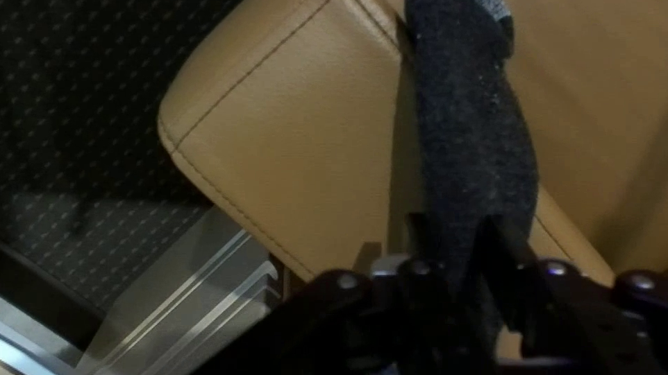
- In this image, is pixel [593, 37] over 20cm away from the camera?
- Yep
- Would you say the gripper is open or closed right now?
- It looks closed on the dark fabric.
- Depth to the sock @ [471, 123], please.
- ~17.6cm
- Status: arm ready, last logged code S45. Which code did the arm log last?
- The last logged code was S45.
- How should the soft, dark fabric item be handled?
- Pinch gently, avoid snagging it.
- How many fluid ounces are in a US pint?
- 16 fluid ounces
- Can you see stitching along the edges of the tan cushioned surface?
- Yes, dark seam stitching runs along its edges.
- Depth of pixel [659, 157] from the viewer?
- ~44.1cm
